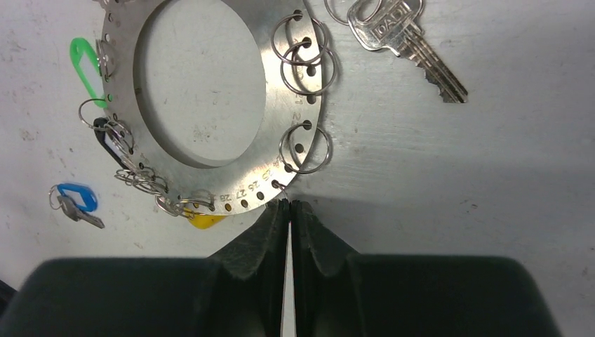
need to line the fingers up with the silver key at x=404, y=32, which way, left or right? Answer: Right
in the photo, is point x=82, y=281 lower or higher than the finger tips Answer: Lower
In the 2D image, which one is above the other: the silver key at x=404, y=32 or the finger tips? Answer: The silver key at x=404, y=32
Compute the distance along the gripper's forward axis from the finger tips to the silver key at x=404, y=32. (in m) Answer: 0.026 meters
